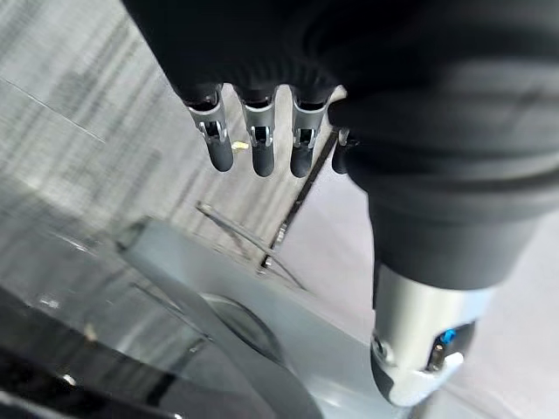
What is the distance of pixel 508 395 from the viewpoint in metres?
0.629

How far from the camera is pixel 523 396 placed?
61.7 cm

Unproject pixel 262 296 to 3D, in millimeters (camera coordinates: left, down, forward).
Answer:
(39, 113, 436)

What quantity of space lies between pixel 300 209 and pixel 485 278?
982 mm

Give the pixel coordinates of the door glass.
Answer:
[131,319]

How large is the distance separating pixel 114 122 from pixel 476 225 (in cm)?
64.7

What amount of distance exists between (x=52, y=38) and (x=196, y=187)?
0.384 m

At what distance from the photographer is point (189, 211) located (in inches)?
29.20

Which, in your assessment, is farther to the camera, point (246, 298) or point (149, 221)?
point (149, 221)

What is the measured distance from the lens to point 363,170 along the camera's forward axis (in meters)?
0.066

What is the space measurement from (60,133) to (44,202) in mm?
127

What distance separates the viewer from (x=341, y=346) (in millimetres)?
353

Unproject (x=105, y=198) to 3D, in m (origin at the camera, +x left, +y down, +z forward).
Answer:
(0.378, -0.057, 0.569)

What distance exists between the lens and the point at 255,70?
0.078 metres

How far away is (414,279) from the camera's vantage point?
7.4 centimetres

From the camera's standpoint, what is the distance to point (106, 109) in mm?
522

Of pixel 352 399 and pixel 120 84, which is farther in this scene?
pixel 120 84

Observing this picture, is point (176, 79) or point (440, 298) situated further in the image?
point (176, 79)
